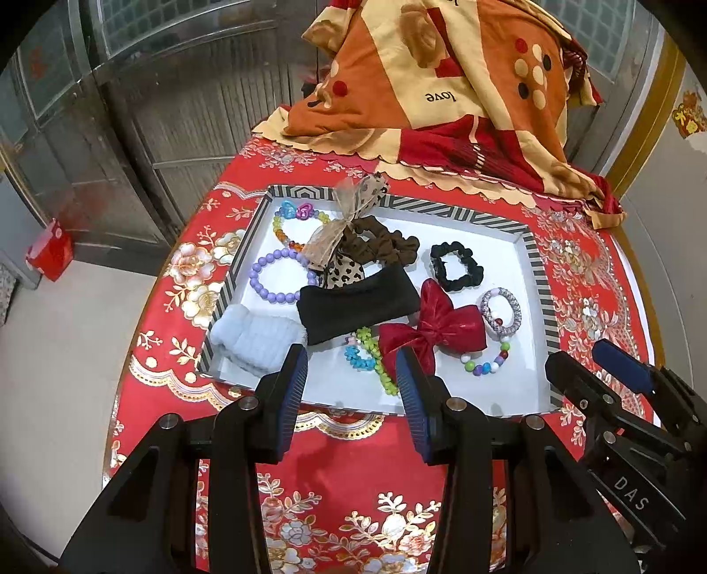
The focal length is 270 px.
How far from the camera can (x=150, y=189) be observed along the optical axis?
2.886 ft

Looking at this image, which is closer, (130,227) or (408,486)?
(408,486)

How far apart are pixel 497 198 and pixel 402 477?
0.399 meters

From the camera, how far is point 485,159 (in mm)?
375

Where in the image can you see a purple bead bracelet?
(265, 294)

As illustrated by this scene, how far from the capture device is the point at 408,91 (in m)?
0.377

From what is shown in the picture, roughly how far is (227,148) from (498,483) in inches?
39.27

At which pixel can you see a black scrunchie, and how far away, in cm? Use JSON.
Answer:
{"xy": [475, 270], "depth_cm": 27.8}

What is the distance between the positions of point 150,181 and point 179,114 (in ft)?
1.295

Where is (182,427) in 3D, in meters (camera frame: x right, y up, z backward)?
(-0.053, -0.044, -0.066)

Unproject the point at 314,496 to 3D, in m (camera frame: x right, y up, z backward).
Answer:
(-0.029, -0.173, -0.177)

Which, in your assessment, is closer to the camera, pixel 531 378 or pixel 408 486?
pixel 408 486

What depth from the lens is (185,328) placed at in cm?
24.5

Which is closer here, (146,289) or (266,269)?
(266,269)

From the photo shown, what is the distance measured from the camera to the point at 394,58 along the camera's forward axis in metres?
0.340

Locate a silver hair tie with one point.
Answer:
(513, 309)

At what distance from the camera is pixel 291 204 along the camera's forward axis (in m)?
0.311

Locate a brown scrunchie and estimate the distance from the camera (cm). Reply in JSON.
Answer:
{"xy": [389, 241], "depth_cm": 27.5}

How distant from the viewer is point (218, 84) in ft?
1.733

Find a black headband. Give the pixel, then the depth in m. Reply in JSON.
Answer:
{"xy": [358, 305], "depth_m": 0.237}

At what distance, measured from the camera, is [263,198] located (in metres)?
0.289

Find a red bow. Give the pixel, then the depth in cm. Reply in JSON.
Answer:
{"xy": [435, 329], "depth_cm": 22.5}

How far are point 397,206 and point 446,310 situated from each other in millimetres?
139
